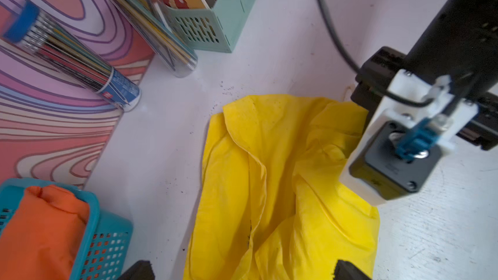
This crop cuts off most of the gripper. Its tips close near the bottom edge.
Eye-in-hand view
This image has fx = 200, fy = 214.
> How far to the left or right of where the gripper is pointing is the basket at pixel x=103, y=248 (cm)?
left 20.6 cm
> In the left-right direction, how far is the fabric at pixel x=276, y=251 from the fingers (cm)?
right 4.0 cm
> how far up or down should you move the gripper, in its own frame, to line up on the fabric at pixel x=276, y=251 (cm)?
down 9.7 cm
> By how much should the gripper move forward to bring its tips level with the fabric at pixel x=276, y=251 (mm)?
approx. 93 mm
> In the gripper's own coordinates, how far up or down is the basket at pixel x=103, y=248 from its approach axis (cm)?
down 15.2 cm
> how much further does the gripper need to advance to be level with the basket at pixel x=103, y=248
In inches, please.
approx. 5.7 in
